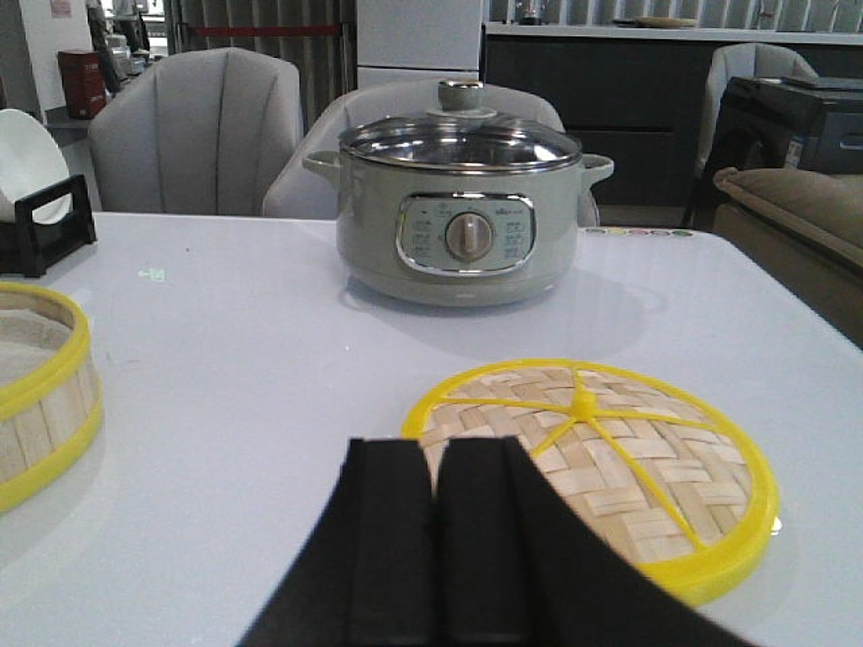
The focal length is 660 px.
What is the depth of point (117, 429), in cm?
44.3
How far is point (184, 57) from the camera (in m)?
1.492
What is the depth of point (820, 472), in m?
0.425
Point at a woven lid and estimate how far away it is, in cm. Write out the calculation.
Position in the image: (649, 464)
Edges: (452, 378), (768, 538)
Span in pixels = sqrt((768 - 452)^2 + (538 - 378)^2) = 354 px
True span ≈ 21.5 cm
Depth = focal length * true span / span in pixels = 660 * 21.5 / 354 = 40.1 cm
